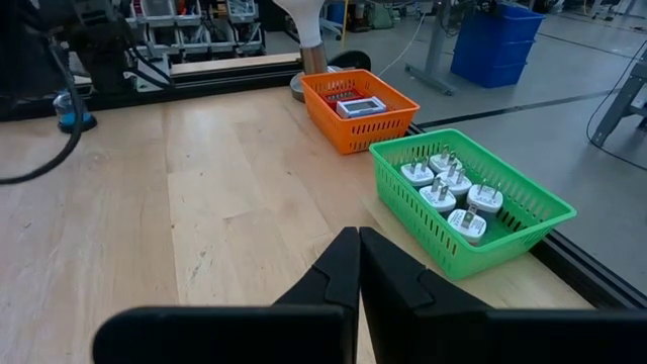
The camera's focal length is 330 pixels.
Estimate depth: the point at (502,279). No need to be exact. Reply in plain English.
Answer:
0.3 metres.
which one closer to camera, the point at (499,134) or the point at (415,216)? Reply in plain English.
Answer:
The point at (415,216), by the look of it.
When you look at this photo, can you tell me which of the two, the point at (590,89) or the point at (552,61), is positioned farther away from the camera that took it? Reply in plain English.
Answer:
That's the point at (552,61).
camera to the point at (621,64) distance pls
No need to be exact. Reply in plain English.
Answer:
Maybe 3.5 metres.
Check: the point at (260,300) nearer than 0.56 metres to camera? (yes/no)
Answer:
yes
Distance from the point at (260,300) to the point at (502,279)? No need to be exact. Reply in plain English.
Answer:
Close to 0.2 metres.
